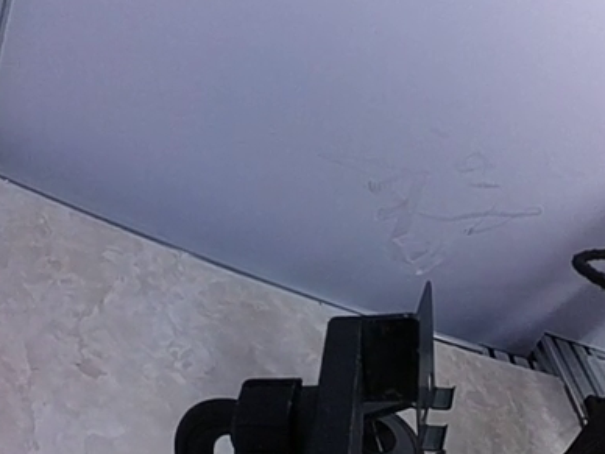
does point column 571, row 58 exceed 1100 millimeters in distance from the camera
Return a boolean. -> false
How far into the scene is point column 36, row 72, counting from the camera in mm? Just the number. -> 524
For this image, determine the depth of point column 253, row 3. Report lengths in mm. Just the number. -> 485
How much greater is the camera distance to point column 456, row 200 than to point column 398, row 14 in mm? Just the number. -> 85
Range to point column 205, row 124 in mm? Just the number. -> 543
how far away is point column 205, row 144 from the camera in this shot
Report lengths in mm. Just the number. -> 552
